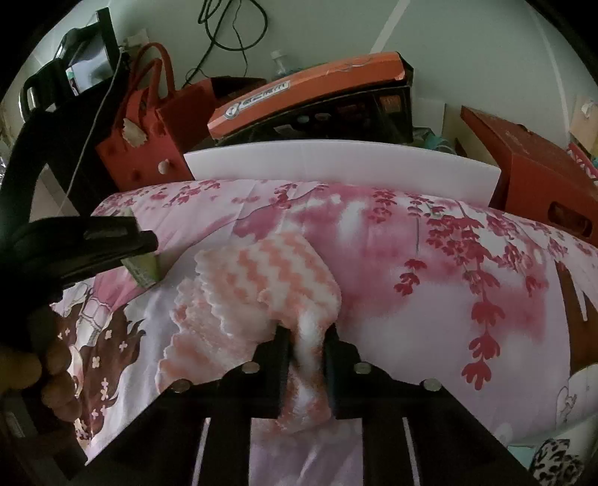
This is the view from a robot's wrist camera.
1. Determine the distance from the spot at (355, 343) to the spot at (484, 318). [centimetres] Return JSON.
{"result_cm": 9.3}
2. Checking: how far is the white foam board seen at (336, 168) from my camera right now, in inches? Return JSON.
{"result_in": 9.0}
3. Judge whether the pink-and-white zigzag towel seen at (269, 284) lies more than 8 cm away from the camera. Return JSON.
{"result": true}
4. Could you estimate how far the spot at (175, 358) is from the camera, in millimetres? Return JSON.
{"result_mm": 119}
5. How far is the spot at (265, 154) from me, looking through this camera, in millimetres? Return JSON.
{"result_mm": 244}
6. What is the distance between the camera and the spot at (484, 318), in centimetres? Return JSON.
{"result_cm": 11.6}
